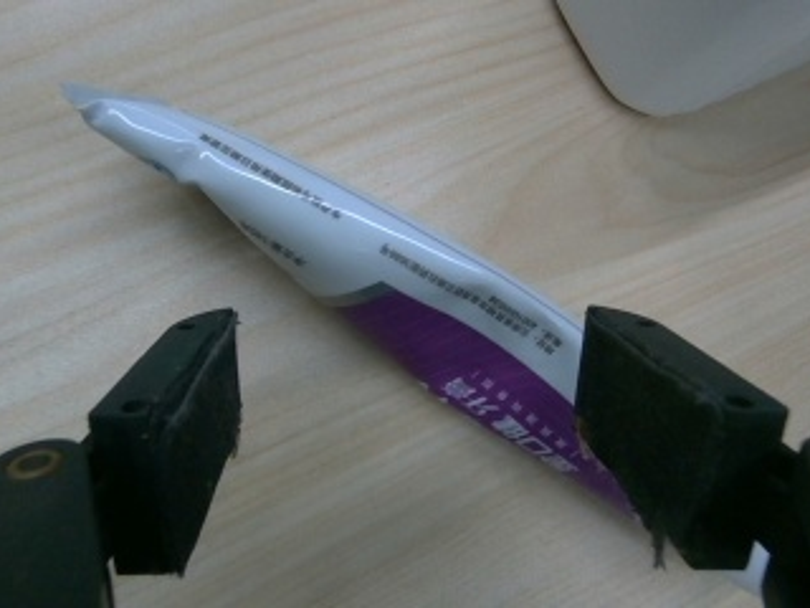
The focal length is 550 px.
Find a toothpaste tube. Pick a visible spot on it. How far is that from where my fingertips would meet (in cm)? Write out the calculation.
Where the fingertips would meet: pixel (414, 340), depth: about 11.4 cm
Toothpaste tube: pixel (477, 335), depth: about 12.7 cm
Forward = object depth - fingertip depth = 12.7 - 11.4 = 1.3 cm
Right of the fingertips: about 1.6 cm
Down from the fingertips: about 0.0 cm
Distance = sqrt(forward^2 + right^2 + down^2) = sqrt(1.3^2 + 1.6^2 + 0.0^2) = 2.1 cm
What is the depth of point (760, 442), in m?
0.07
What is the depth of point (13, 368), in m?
0.13
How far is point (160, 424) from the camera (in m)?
0.07
